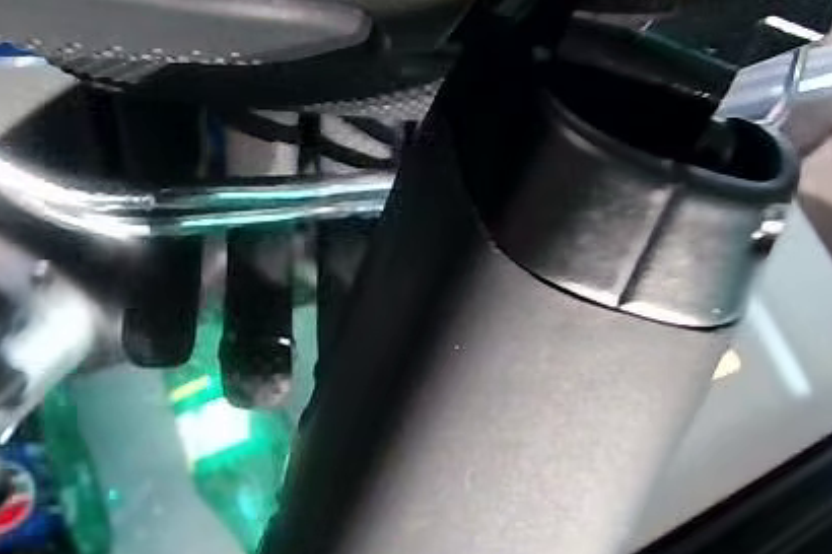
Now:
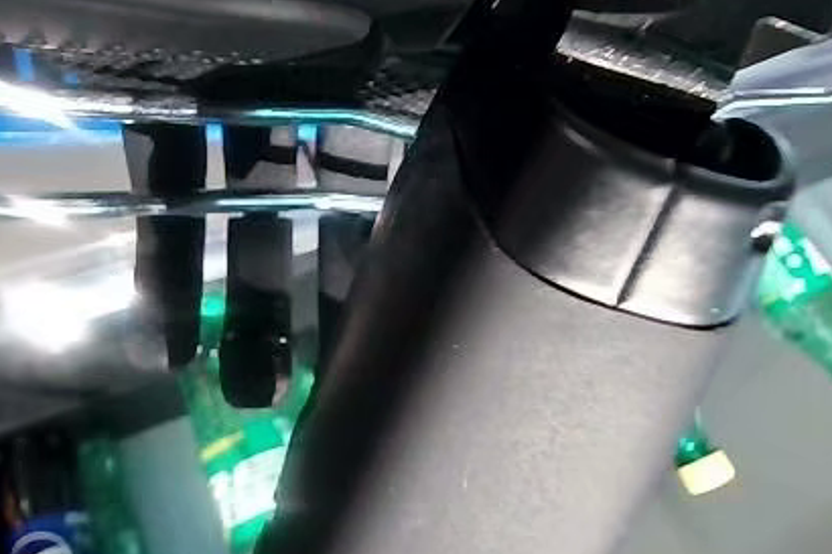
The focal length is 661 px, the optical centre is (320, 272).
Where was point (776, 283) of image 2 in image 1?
hidden
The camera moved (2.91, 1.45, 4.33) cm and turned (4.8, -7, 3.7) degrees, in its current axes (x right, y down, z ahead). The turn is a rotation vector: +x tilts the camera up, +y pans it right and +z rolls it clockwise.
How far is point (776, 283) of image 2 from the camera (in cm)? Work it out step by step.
Match in image 1: hidden, so can't triangulate
Depth by eye ≈ 45.4 cm
